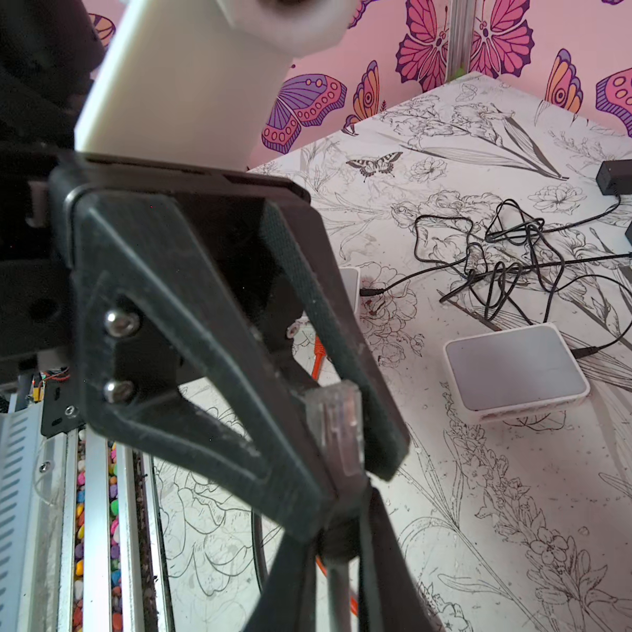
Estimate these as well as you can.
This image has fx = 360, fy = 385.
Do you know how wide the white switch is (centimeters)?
7.2 cm

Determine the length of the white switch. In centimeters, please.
10.8 cm

